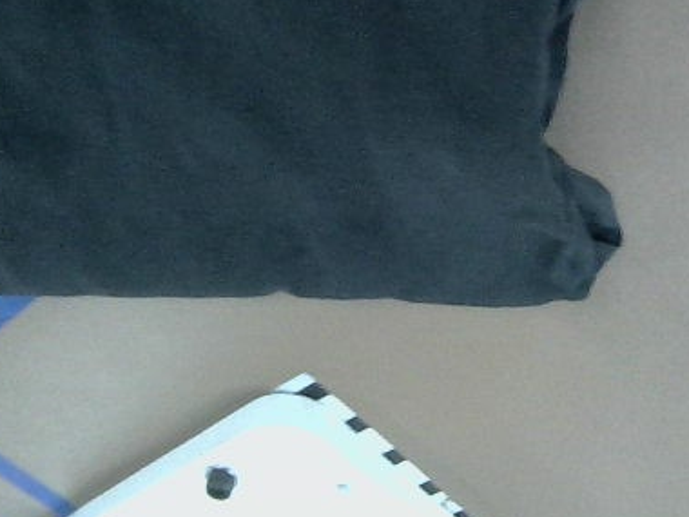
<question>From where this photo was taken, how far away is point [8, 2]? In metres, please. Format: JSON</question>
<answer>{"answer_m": 0.21}</answer>
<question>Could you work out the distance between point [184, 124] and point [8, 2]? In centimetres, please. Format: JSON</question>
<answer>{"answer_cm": 5}</answer>
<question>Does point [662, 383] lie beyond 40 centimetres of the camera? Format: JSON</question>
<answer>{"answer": false}</answer>
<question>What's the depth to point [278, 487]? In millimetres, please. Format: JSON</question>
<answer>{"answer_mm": 323}</answer>
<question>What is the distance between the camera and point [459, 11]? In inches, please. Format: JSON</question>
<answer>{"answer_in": 8}</answer>
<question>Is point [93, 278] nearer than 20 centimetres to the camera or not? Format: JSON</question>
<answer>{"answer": false}</answer>
